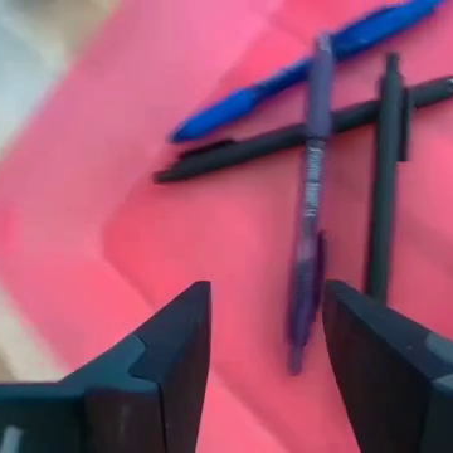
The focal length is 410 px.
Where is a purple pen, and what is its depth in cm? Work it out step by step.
Location: (307, 268)
Endpoints: (298, 373), (328, 35)
Span in the image = √((328 - 298)² + (373 - 35)²) = 339 px
Physical span ≈ 14.2 cm
Depth = focal length · physical span / span in the image = 410 · 14.2 / 339 = 17.2 cm
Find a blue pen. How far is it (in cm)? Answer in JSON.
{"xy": [374, 25], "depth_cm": 16.9}
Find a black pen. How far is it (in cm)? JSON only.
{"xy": [227, 152], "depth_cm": 18.5}
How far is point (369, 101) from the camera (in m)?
0.168
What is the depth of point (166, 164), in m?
0.202
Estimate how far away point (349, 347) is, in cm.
8.7
